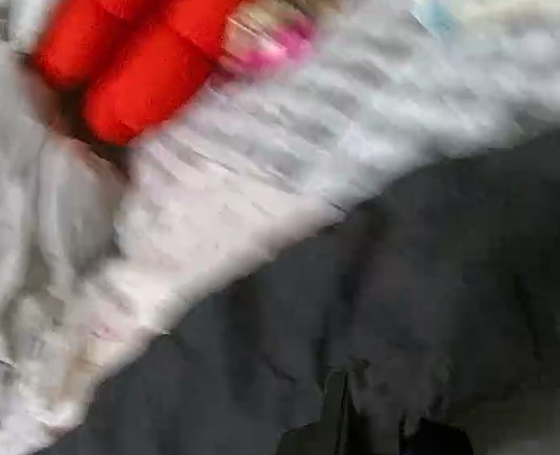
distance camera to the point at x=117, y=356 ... 39.7 centimeters.
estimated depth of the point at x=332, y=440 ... 8.7 centimeters.
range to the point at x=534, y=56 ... 22.0 centimeters.
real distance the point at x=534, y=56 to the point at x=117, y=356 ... 37.7 centimeters.
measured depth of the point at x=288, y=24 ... 49.5 centimeters.
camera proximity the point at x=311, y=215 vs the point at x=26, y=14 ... The point at x=311, y=215.
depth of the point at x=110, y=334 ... 42.2 centimeters.
